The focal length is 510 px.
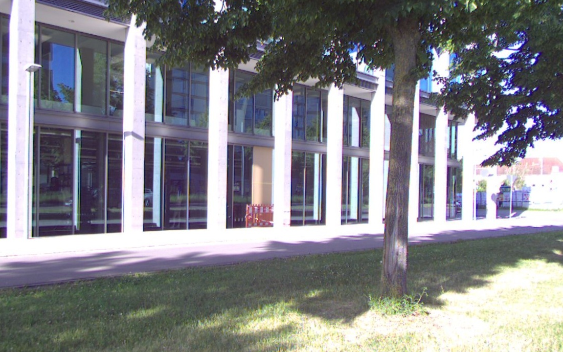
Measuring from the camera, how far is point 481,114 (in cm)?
1567

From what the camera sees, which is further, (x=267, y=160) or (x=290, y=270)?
(x=267, y=160)

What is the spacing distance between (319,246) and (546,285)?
21.6 feet

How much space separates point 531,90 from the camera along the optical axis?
14.3 m

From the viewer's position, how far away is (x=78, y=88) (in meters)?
18.2

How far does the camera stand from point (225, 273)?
8998 millimetres

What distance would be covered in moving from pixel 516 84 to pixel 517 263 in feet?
18.1

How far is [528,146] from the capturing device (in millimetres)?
15495

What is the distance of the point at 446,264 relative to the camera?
11084 mm

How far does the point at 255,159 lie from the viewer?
23000 millimetres

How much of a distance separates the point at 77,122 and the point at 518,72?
1325 centimetres

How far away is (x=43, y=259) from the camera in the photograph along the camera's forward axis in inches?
378

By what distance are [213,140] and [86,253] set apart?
8.69m

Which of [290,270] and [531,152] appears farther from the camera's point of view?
[531,152]

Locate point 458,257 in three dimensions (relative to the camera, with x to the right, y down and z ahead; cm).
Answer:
(393, 180, 1226)

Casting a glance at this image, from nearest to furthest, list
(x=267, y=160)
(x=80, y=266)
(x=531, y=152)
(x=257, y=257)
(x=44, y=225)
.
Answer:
(x=80, y=266), (x=257, y=257), (x=531, y=152), (x=44, y=225), (x=267, y=160)

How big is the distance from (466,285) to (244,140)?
14.7 metres

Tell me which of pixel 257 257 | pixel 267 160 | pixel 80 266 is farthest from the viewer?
pixel 267 160

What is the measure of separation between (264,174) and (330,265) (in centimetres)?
1363

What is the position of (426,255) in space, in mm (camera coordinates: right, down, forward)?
(3266, 1758, 12304)

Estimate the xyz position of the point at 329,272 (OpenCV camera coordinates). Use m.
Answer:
(0.85, 1.69, 9.46)

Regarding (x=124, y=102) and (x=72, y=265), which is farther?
(x=124, y=102)

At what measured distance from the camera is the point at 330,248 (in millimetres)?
13880
